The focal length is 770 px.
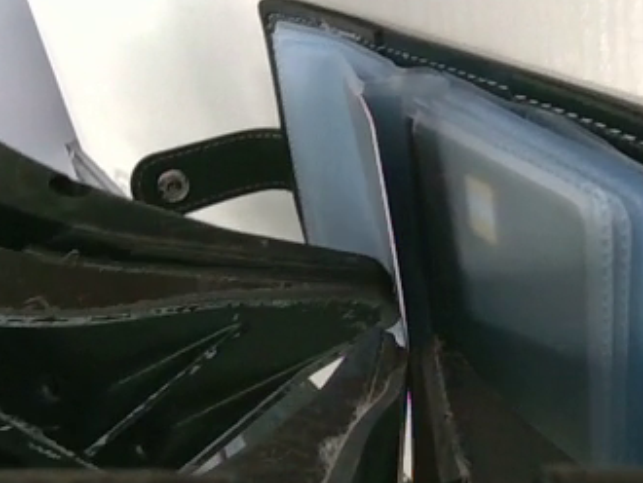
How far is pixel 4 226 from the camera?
0.179 m

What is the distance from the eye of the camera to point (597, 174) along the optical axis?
0.098m

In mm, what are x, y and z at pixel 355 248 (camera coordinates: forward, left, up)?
(197, -9, -2)

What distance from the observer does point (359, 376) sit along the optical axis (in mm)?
109

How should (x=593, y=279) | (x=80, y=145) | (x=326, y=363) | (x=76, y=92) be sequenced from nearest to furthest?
(x=593, y=279)
(x=326, y=363)
(x=76, y=92)
(x=80, y=145)

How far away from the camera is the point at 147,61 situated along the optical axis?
36.3 cm

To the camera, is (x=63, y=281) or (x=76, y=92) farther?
(x=76, y=92)

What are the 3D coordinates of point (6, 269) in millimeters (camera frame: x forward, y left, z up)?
(168, 65, -6)

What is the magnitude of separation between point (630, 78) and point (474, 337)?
2.27 inches

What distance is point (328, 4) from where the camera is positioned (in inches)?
7.01

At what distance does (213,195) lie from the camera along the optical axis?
0.233 m

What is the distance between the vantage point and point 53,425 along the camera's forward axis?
0.183 meters

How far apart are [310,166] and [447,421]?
0.117 metres

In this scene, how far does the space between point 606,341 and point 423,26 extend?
7.2 cm

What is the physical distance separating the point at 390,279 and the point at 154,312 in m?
0.056

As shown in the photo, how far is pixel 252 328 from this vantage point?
184 millimetres

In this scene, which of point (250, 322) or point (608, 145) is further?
point (250, 322)

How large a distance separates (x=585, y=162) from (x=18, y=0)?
0.740 m

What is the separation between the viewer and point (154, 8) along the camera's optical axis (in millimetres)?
319

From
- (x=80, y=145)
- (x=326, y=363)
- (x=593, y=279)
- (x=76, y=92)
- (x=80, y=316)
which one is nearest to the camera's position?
(x=593, y=279)

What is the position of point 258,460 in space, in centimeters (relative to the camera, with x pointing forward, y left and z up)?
(8.0, 0.6, -2.2)

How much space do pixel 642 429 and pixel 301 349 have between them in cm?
9.9
